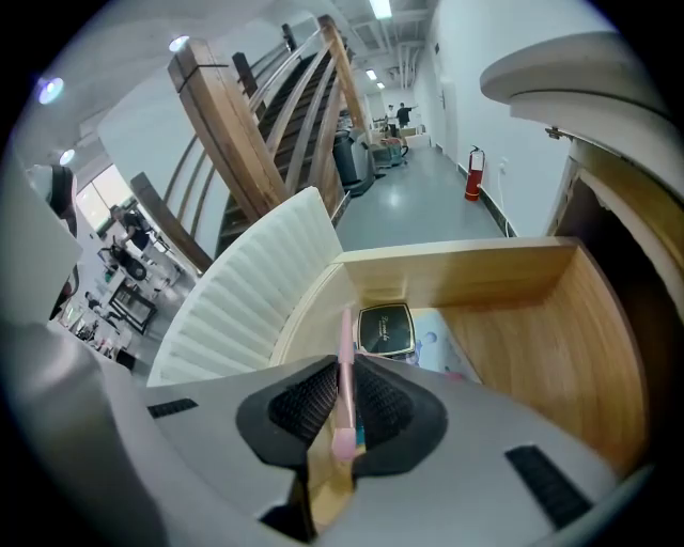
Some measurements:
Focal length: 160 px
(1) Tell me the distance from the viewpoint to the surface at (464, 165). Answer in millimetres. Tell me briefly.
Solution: The range from the camera to the surface at (464, 165) is 1504 millimetres.
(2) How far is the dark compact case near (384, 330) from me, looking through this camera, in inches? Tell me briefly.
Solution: The camera is separated from the dark compact case near (384, 330) by 7.3 inches.
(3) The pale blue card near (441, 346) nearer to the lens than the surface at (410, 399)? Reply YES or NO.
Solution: NO.
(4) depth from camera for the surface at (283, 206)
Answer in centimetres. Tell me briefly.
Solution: The depth of the surface at (283, 206) is 11.6 centimetres.
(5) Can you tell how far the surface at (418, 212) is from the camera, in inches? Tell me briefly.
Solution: The depth of the surface at (418, 212) is 52.7 inches.
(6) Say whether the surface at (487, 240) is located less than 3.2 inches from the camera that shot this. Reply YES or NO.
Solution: NO.
